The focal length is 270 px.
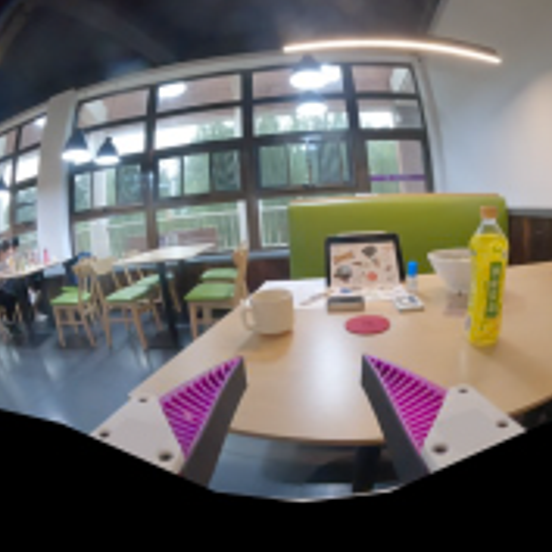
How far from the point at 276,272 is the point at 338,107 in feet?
7.129

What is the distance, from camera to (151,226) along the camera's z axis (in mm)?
3302

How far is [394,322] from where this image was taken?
0.517 metres

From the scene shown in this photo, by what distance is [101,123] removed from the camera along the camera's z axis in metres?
2.929

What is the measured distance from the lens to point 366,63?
2502 millimetres

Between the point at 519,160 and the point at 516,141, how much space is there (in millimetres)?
132

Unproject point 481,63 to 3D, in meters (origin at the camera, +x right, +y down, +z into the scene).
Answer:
(1.505, -1.576, 1.063)

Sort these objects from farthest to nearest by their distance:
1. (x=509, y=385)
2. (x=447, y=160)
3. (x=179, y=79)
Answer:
(x=179, y=79)
(x=447, y=160)
(x=509, y=385)

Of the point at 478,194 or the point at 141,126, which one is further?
the point at 141,126

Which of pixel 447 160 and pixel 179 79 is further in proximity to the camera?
pixel 179 79

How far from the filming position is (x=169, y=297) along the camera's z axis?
233.4cm

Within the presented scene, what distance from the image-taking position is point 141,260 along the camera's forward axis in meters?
2.033

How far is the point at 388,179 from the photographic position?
2.886m

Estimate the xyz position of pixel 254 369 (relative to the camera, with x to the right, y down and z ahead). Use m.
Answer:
(-0.036, 0.146, 0.408)

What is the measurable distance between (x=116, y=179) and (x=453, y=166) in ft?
13.706

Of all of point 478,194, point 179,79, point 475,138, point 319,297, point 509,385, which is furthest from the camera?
point 179,79

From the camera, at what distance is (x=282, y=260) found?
3178 mm

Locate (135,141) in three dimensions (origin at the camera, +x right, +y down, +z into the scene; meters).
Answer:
(-1.992, -1.771, 3.044)

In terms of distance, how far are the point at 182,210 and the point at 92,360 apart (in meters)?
2.188

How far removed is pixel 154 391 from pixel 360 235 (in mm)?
773

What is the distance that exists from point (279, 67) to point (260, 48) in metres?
0.372

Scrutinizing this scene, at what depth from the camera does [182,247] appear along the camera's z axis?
263.2 cm

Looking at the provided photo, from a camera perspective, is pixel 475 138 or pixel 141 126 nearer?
pixel 475 138
